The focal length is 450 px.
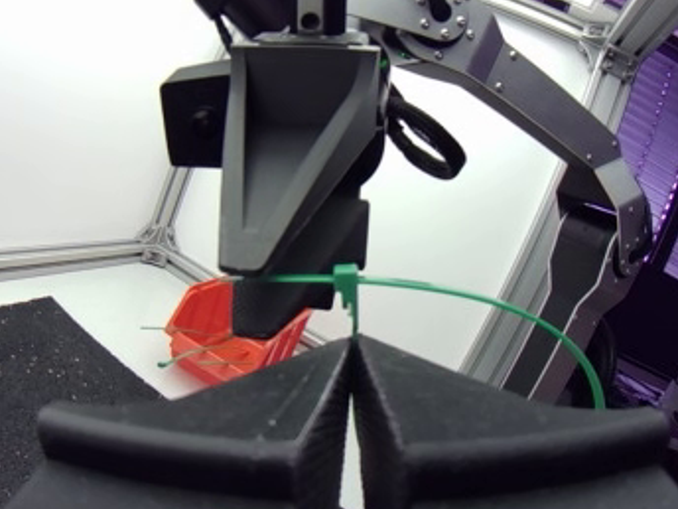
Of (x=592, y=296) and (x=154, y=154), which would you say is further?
(x=154, y=154)

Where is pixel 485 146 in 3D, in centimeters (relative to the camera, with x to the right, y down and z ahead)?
(26.5, -19.2, 75.9)

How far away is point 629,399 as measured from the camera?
138.9 centimetres

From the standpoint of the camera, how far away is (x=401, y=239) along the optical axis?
82.1 centimetres

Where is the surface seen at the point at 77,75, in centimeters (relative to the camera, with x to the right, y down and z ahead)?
(-42.4, -27.9, 59.0)

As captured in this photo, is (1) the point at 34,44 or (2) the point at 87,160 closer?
(1) the point at 34,44

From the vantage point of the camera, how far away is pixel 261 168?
0.132 m

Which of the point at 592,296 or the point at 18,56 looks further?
the point at 18,56

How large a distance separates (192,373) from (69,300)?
0.798ft

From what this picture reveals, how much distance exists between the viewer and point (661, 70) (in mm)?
2013

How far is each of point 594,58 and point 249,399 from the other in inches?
33.07

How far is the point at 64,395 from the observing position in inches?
16.75

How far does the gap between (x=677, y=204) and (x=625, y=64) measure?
6.536 ft

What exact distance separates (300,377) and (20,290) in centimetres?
70.8

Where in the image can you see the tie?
(529, 314)

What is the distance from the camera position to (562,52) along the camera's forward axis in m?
0.695

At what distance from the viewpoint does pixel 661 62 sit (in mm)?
2006

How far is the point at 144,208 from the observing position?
905 millimetres
